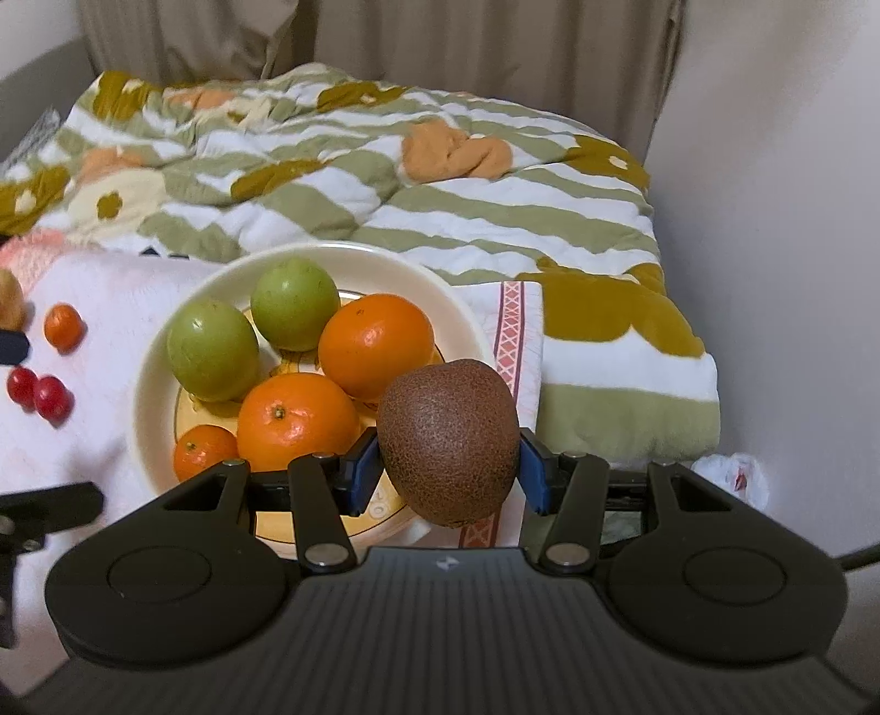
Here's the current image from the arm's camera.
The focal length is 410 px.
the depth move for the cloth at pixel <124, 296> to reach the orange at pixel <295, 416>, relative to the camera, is closer
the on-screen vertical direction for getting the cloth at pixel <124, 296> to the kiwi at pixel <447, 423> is down
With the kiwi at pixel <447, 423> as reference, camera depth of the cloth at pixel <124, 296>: farther.
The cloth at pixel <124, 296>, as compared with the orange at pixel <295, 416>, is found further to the left in the image.
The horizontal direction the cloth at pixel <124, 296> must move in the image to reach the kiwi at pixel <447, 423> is right.
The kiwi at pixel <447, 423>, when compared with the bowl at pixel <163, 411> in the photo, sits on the right.
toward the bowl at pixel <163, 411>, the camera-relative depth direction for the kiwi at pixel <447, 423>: farther
